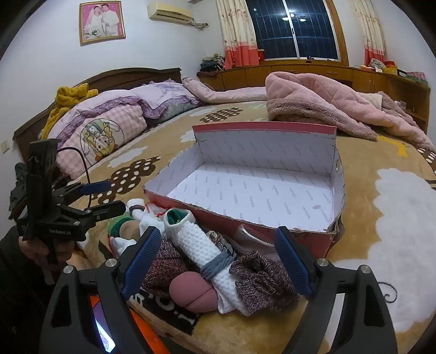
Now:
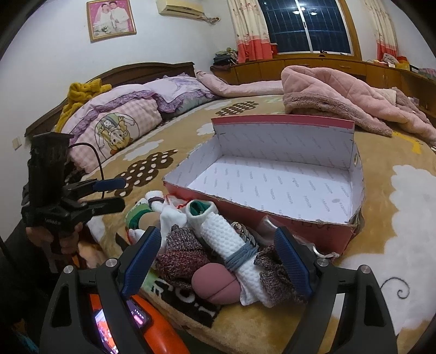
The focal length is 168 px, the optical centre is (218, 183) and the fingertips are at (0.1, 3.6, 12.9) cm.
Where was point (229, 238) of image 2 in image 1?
[204, 247]
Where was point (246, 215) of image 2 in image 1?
[222, 224]
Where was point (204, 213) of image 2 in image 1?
[180, 221]
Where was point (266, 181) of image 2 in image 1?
[246, 188]
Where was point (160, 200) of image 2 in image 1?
[141, 208]
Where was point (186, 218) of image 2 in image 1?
[164, 227]
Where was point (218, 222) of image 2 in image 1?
[193, 231]
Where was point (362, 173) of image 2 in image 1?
[343, 179]
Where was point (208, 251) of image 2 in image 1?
[185, 259]
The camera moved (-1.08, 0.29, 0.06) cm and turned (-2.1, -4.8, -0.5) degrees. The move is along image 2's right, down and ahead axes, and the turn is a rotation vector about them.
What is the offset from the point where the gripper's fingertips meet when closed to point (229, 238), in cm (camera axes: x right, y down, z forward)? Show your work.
Match in image 1: (204, 247)
Lens distortion: too large to triangulate
Depth by eye ≈ 14.4 cm
Right of the camera ≈ 1.0 cm
Down from the camera ≈ 5.0 cm
From the fingertips = (right, down, depth) - fingertips = (1.0, 5.0, 14.4) - (0.1, 3.6, 12.9) = (0.9, 1.4, 1.5) cm
If I closed now, would that point be between the fingertips? maybe
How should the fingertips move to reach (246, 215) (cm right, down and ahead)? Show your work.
Match in image 1: (222, 224)
Lens distortion: small
Corrected for the turn = (222, 224) rotated by (2.1, 4.8, 0.5) degrees = (236, 218)
Disparity in x = 236 - 246 = -10 px
Pixels from centre = 236 - 218 = 18 px
Depth = (focal length * move right - pixels from centre * move ahead) / disparity = (168 * (-1.08) - 18 * 0.06) / (-10) = (-181.44 - 1.08) / (-10) = -182.52 / (-10) = 18.3 cm
Right of the camera = (x - centre x) * depth / focal length = (246 - 218) * 18.3 / 168 = 3.0 cm
Down from the camera = (y - centre y) * depth / focal length = (215 - 183) * 18.3 / 168 = 3.5 cm
From the fingertips = (right, down, depth) - fingertips = (3.0, 3.5, 18.3) - (0.1, 3.6, 12.9) = (2.9, -0.1, 5.4) cm
If I closed now, would that point be between the fingertips? no
